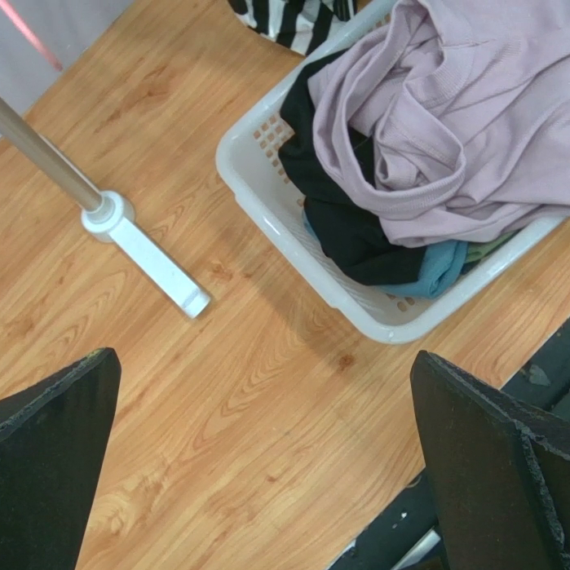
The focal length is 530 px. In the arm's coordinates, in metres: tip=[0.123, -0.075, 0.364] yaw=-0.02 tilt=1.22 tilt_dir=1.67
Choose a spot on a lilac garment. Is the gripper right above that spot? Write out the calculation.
Lilac garment: at (472, 86)
Going straight down, the gripper lands at: (394, 445)
Gap right in the image ≈ 0.089 m
Gap up in the image ≈ 0.246 m
Image right, in the arm's axes = (cos(yaw), sin(yaw)) = (cos(-0.02), sin(-0.02)) = (1.000, -0.020)
Image up, in the arm's axes = (-sin(yaw), cos(yaw)) = (0.020, 1.000)
Move = gap right × image right + gap up × image up = 0.089 × (1.000, -0.020) + 0.246 × (0.020, 1.000) = (0.094, 0.244) m
Goal = tip + move = (0.123, -0.075) + (0.094, 0.244) = (0.217, 0.169) m
Length of the move = √(0.094² + 0.244²) = 0.261 m
Lined up (within 0.02 m)? 0.261 ≥ 0.02, so no
